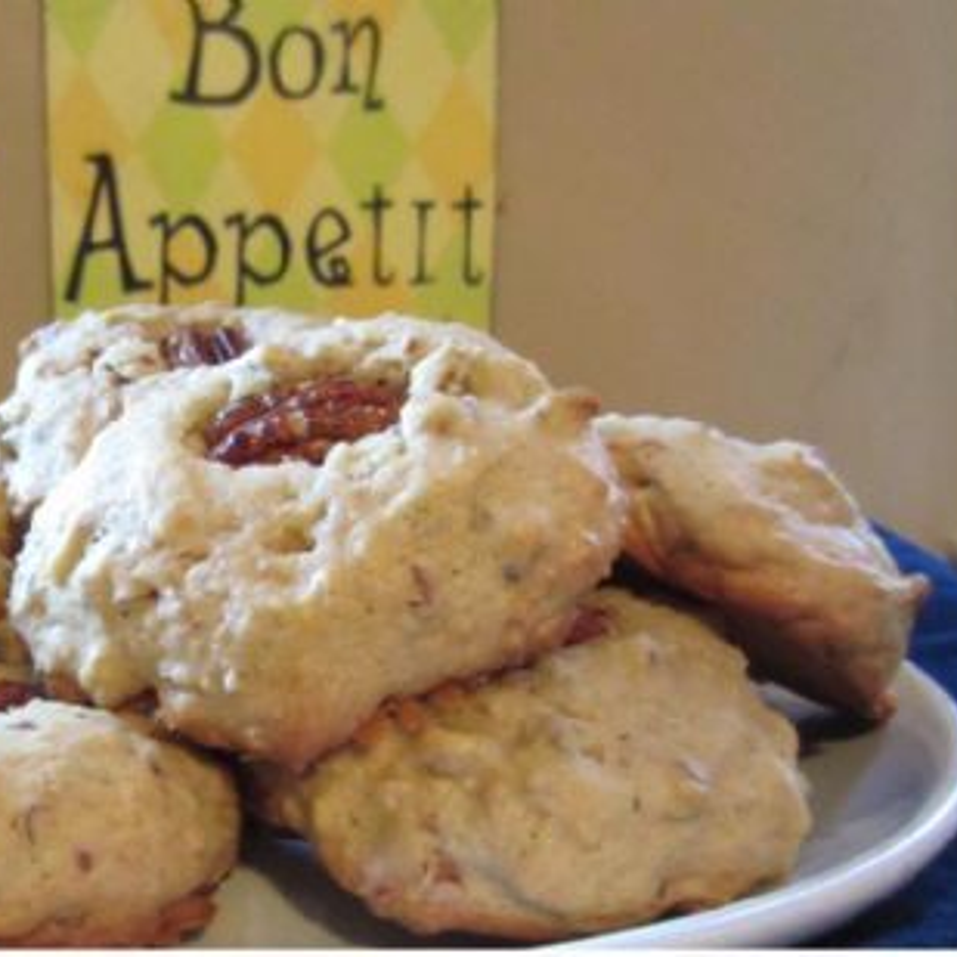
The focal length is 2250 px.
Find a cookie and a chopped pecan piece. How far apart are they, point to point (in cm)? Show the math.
Cookie: pixel (317, 537), depth ≈ 29.2 cm
Chopped pecan piece: pixel (301, 422), depth ≈ 31.5 cm
Gap in the image plane ≈ 1.6 cm
Depth gap = 31.5 - 29.2 = 2.3 cm
Distance = √(gap in the image plane² + depth gap²) = √(1.6² + 2.3²) = 2.8 cm
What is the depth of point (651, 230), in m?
0.68
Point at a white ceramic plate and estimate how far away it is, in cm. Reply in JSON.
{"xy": [286, 890], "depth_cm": 30.2}
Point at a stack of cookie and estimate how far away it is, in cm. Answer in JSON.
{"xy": [236, 655], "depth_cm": 28.3}
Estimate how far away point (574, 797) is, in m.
0.29
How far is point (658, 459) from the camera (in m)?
0.33
